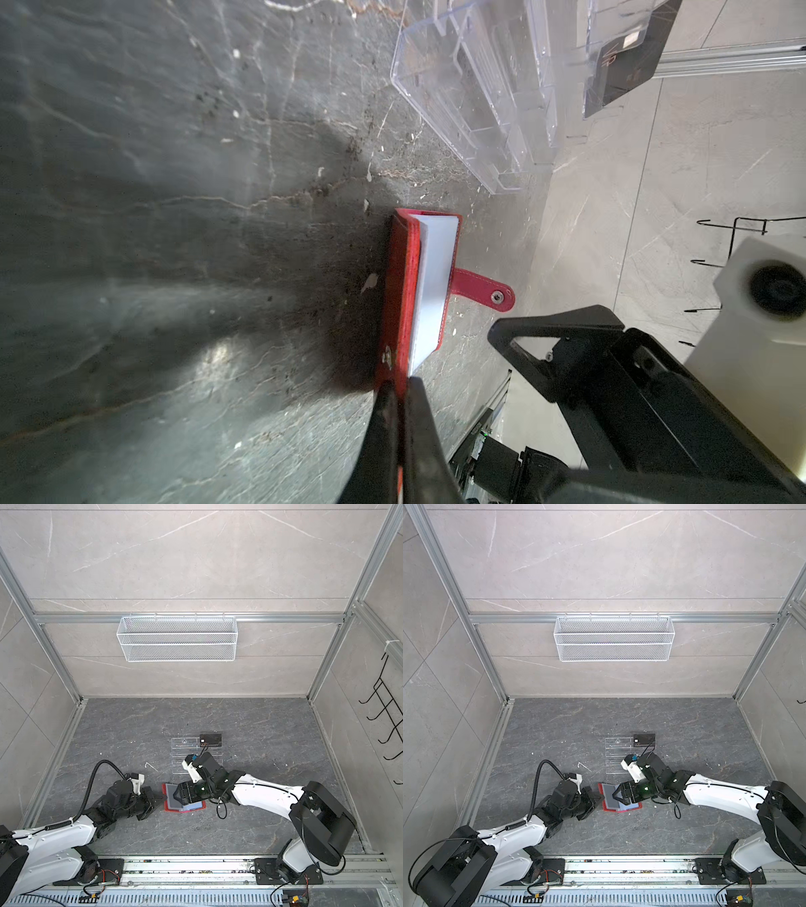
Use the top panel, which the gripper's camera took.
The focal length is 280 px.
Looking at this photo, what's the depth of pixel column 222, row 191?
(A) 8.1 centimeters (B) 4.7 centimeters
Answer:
A
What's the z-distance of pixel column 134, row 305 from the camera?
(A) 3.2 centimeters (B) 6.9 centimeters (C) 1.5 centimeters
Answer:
B
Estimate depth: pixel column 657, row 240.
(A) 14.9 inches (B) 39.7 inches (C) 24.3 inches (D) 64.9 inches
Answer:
C
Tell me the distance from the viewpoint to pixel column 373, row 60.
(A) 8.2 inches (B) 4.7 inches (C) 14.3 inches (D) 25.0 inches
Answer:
B
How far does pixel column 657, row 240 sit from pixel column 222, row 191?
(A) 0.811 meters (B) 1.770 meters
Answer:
A
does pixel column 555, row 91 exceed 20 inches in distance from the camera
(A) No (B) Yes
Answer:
A
